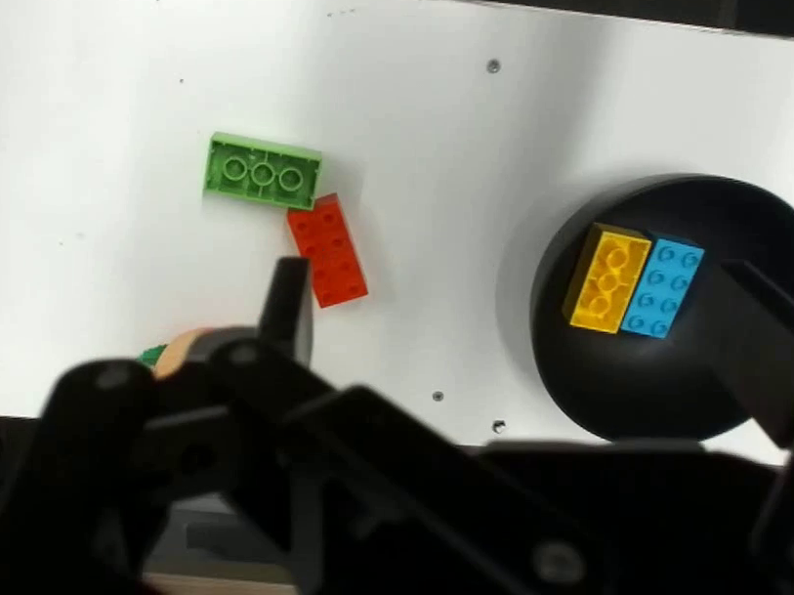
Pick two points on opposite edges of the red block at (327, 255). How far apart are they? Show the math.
Physical size ≈ 5.9 cm
Opposite edges: (312, 210), (343, 301)
Size in pixels = √((343 - 312)² + (301 - 210)²) = 96 px
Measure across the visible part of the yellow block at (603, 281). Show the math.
Physical size ≈ 6.9 cm
Opposite edges: (585, 327), (624, 229)
Size in pixels = √((624 - 585)² + (327 - 229)²) = 105 px
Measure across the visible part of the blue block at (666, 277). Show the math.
Physical size ≈ 6.4 cm
Opposite edges: (643, 334), (681, 244)
Size in pixels = √((681 - 643)² + (334 - 244)²) = 98 px
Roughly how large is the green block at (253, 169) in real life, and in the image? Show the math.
Physical size ≈ 6.5 cm
Opposite edges: (207, 161), (317, 182)
Size in pixels = √((317 - 207)² + (182 - 161)²) = 112 px
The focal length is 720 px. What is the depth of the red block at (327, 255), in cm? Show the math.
Depth = focal length · physical size / size in pixels = 720 · 5.9 / 96 = 44.2 cm
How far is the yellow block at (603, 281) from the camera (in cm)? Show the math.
Depth = focal length · physical size / size in pixels = 720 · 6.9 / 105 = 47.3 cm
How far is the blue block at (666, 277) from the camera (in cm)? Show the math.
Depth = focal length · physical size / size in pixels = 720 · 6.4 / 98 = 47.0 cm
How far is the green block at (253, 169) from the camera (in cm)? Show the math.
Depth = focal length · physical size / size in pixels = 720 · 6.5 / 112 = 41.8 cm
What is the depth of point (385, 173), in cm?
43.6
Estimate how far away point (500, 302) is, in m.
0.467
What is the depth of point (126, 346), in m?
0.466
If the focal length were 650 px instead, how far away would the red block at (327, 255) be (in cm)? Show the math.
Depth = focal length · physical size / size in pixels = 650 · 5.9 / 96 = 39.9 cm
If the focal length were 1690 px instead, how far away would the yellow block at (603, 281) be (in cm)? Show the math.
Depth = focal length · physical size / size in pixels = 1690 · 6.9 / 105 = 111.1 cm
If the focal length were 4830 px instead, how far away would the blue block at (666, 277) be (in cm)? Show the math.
Depth = focal length · physical size / size in pixels = 4830 · 6.4 / 98 = 315.4 cm
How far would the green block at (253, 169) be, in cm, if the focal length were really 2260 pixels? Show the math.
Depth = focal length · physical size / size in pixels = 2260 · 6.5 / 112 = 131.2 cm
